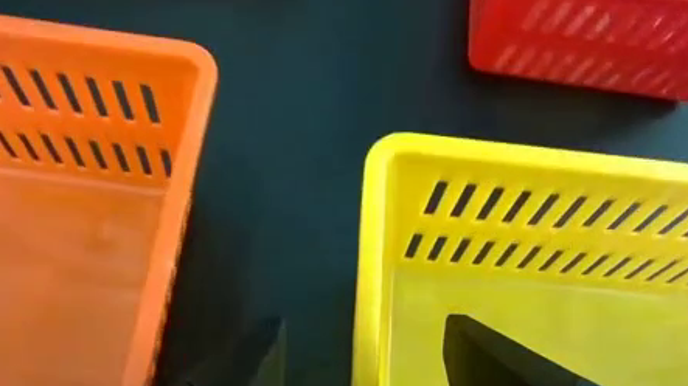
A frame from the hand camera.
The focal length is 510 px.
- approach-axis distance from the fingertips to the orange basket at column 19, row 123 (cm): 4.9
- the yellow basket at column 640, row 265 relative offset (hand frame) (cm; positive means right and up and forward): (8.0, 0.3, 4.2)
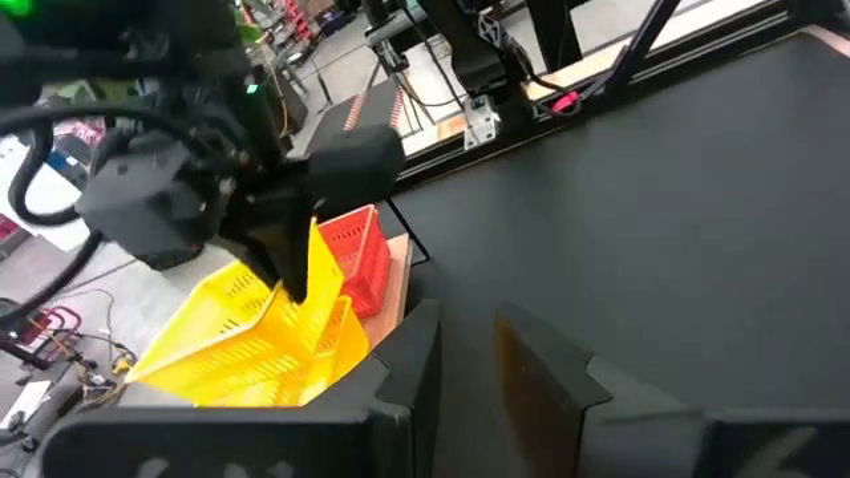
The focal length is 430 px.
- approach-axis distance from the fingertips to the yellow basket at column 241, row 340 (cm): 13.6
